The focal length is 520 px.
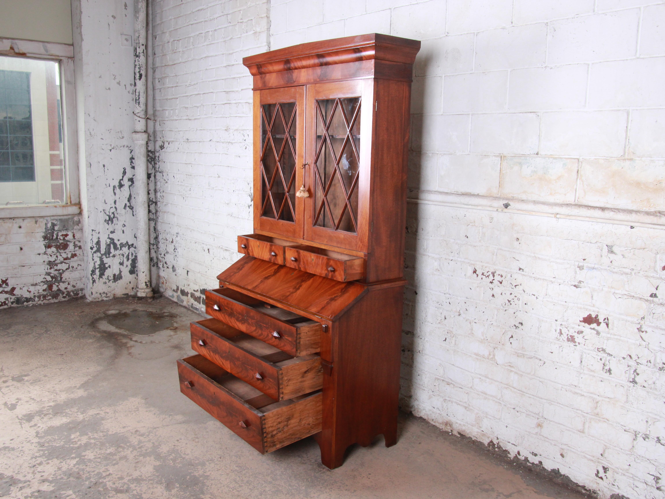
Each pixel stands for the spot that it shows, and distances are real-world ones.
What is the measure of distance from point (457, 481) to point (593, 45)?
68.7 inches

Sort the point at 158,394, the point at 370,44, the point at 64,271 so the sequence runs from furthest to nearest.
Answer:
the point at 64,271 → the point at 158,394 → the point at 370,44

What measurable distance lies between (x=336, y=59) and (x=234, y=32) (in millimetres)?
1744

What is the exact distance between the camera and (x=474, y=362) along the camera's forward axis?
92.7 inches

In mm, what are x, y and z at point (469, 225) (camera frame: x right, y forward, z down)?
(605, 2312, -106)

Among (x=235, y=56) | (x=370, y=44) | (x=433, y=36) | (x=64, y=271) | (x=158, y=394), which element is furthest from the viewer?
(x=64, y=271)

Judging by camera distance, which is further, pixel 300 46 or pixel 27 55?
pixel 27 55

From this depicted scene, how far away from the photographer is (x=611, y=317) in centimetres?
191

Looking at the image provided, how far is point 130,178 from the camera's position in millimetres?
4532

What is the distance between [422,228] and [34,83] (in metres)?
3.54

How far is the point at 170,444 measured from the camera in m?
2.37

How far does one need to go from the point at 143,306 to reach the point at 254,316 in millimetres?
2477

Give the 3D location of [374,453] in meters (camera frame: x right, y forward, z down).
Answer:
(0.19, 2.33, 0.91)

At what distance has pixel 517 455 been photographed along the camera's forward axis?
2.23 metres

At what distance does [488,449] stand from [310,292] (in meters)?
1.07

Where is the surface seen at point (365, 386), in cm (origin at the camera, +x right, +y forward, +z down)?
(14, 223, 58)

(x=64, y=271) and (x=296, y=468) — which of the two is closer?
(x=296, y=468)

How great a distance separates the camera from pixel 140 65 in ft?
14.4

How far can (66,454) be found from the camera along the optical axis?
227 centimetres

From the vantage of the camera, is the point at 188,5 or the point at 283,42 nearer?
the point at 283,42

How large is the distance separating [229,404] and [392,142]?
4.20ft

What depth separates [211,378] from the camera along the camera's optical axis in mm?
2454

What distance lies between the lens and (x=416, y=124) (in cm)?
247
